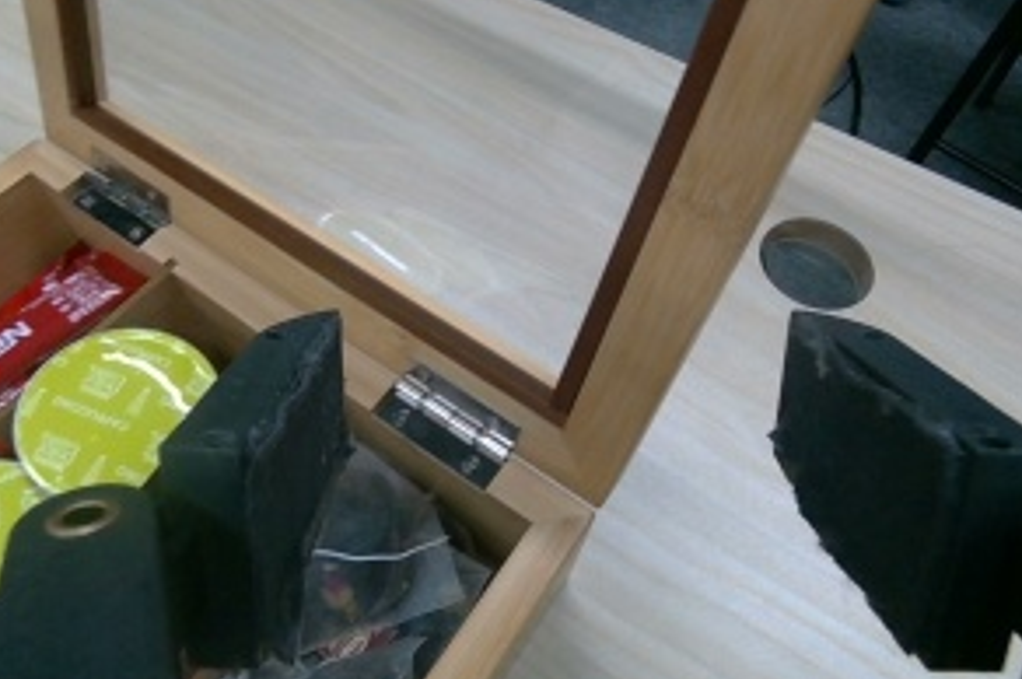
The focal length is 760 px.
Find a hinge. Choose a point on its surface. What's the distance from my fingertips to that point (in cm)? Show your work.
Where the fingertips would meet: pixel (555, 355), depth ~ 11.2 cm
Hinge: pixel (432, 411), depth ~ 21.3 cm
Ahead = object depth - fingertip depth = 21.3 - 11.2 = 10.1 cm
Right of the fingertips ~ -2.7 cm
Down from the fingertips ~ 2.2 cm
Distance = sqrt(ahead**2 + right**2 + down**2) = sqrt(10.1**2 + (-2.7)**2 + 2.2**2) = 10.7 cm
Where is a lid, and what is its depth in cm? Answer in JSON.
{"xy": [456, 145], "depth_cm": 18.9}
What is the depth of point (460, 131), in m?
0.188
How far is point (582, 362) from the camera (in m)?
0.182
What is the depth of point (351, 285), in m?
0.216
